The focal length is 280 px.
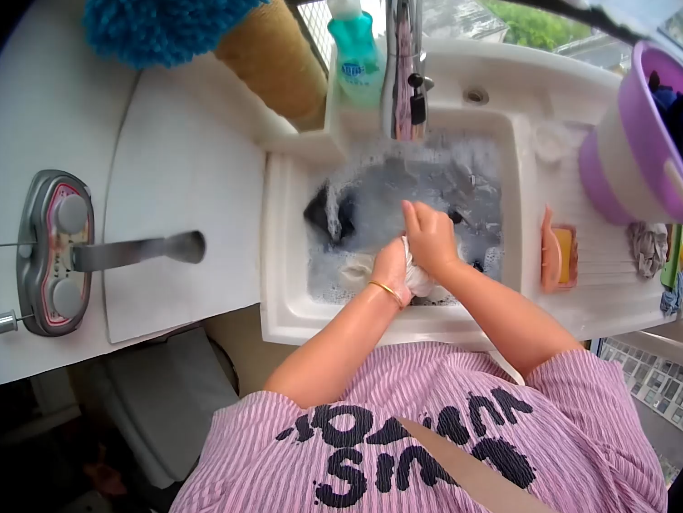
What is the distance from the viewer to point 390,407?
308 millimetres

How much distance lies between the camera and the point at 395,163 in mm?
566

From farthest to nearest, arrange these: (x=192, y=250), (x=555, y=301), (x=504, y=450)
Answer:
(x=555, y=301), (x=192, y=250), (x=504, y=450)

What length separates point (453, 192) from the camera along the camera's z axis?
0.539 m

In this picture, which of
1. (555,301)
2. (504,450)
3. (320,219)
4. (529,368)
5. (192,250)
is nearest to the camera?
(504,450)

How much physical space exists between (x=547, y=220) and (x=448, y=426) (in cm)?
40.6

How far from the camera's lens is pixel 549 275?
1.316 ft

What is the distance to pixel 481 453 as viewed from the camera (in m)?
0.169

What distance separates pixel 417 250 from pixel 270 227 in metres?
0.290

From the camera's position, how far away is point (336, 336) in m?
0.372

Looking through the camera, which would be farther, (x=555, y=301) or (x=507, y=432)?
(x=555, y=301)

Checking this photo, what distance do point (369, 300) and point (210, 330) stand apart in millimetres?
1565

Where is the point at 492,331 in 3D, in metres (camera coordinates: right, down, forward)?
(0.205, 0.104, 0.334)

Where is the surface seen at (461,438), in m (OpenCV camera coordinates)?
(0.103, 0.167, 0.197)

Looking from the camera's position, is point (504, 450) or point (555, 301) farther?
point (555, 301)

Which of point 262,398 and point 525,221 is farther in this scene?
point 525,221

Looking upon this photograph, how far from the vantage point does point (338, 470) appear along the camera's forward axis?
17.4 cm

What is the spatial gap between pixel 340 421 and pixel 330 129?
453mm

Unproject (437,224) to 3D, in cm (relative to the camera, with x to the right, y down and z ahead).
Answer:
(14.8, -5.0, 41.2)

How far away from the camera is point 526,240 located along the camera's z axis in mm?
437

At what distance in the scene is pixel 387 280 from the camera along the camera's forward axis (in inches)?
15.51

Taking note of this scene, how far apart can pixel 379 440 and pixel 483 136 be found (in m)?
0.593

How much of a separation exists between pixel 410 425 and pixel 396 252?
0.814 feet
